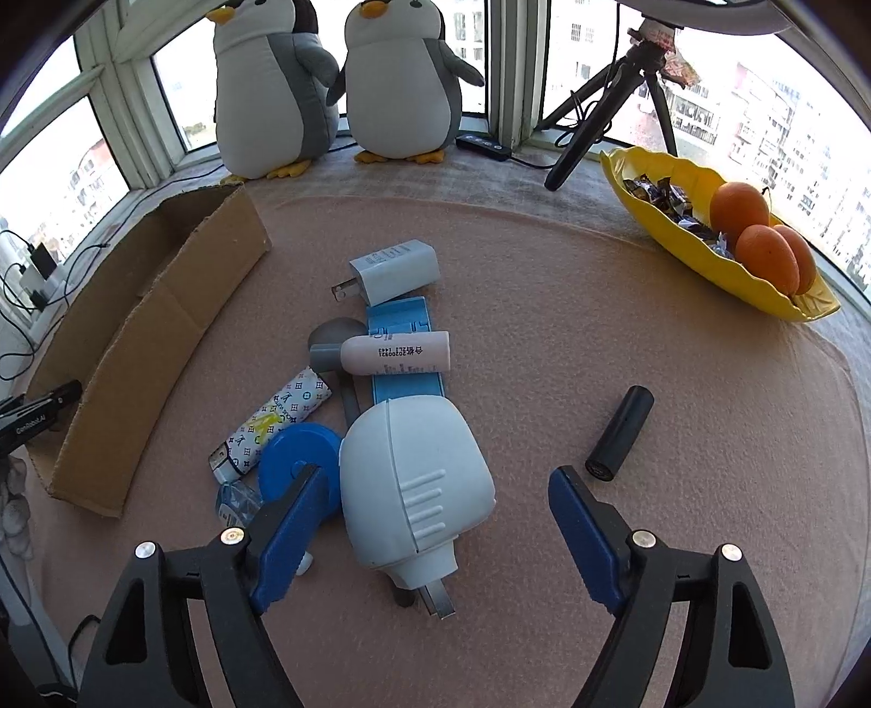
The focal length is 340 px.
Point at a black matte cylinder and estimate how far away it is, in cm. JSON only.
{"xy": [615, 443], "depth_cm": 14.1}
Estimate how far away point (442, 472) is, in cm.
10.3
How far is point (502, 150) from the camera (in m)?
0.307
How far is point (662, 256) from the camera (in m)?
0.224
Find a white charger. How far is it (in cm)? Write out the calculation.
Location: (385, 274)
Endpoints: (333, 293), (436, 256)
Apparent span = √((436 − 333)² + (293 − 256)²) = 109 px
True span ≈ 6.4 cm
Distance from the camera = focal length × true span / apparent span = 340 × 6.4 / 109 = 20.0 cm
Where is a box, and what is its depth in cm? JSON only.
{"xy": [189, 281], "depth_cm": 16.9}
